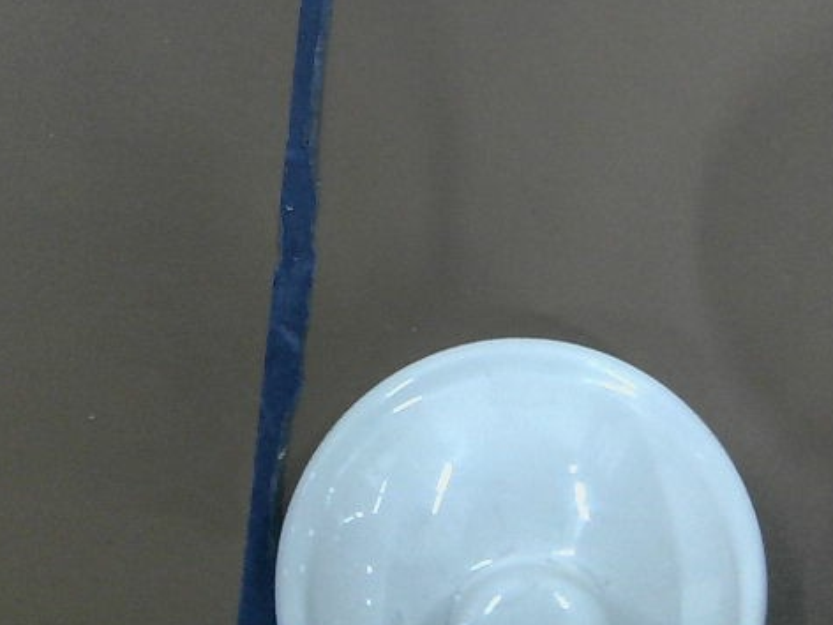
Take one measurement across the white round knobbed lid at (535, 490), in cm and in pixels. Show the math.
Physical size ~ 10.1 cm
Edge pixels: (295, 490), (745, 490)
Size in the image = 745 - 295 = 450 px
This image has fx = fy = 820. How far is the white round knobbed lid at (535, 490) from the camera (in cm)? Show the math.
Distance = focal length * physical size / size in the image = 820 * 10.1 / 450 = 18.4 cm
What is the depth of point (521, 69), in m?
0.202
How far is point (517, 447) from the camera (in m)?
0.186
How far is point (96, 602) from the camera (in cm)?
19.7
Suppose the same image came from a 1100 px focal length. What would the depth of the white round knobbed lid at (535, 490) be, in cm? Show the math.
Distance = focal length * physical size / size in the image = 1100 * 10.1 / 450 = 24.7 cm
